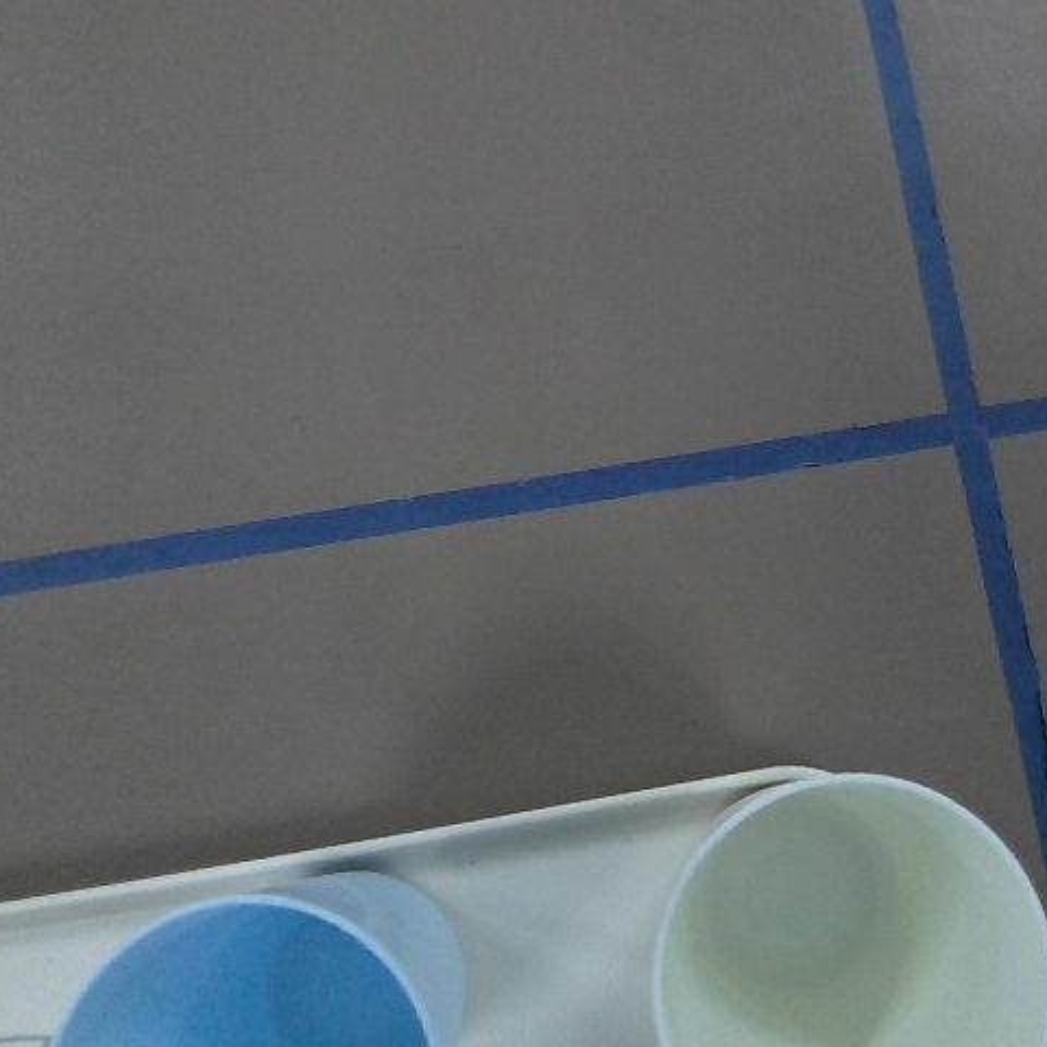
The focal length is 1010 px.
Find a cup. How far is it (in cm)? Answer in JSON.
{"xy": [851, 910], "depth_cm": 27.5}
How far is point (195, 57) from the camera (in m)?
0.318
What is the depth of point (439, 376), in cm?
30.1
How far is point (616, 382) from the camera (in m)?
0.301
